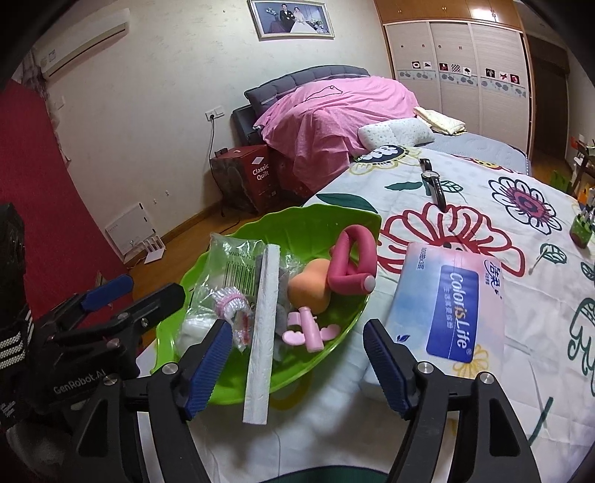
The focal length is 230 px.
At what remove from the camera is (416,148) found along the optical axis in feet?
1.435

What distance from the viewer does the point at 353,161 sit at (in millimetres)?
1314

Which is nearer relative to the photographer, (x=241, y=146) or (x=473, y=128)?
(x=241, y=146)

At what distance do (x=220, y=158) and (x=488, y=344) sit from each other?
1.977 m

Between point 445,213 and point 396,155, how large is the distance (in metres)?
0.233

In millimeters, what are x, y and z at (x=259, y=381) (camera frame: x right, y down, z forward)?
(-24, 71, 123)

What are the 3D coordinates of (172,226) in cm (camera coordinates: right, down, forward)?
(-119.3, -33.8, 190.8)

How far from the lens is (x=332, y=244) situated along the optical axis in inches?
9.97

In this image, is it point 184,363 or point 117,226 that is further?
point 117,226

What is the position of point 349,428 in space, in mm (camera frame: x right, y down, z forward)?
(36, 118, 128)

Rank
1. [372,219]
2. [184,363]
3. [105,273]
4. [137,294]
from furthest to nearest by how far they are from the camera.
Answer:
[137,294] → [105,273] → [372,219] → [184,363]

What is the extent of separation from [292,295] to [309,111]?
143.0cm

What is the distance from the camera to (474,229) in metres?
0.223

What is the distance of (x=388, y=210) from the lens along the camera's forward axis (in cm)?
28.6

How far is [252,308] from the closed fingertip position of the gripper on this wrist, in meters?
0.061

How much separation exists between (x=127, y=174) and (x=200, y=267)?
1.939 metres

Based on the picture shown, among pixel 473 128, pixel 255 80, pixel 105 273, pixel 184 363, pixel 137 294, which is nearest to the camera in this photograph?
pixel 184 363

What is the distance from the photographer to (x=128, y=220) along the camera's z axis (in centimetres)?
160.1

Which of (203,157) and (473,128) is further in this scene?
(473,128)

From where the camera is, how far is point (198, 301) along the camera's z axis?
0.177 meters

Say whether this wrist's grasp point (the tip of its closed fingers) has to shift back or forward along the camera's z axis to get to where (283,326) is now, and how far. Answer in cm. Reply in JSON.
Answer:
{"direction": "forward", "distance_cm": 4.1}

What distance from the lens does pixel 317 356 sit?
0.149 metres

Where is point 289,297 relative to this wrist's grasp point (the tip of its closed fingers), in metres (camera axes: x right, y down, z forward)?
(-0.010, -0.006, 0.064)

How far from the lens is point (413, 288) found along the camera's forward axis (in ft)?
0.471

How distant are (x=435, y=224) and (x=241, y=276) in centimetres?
23.2

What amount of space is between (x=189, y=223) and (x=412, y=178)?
6.791ft

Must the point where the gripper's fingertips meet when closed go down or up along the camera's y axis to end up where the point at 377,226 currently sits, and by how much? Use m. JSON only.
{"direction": "up", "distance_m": 0.071}
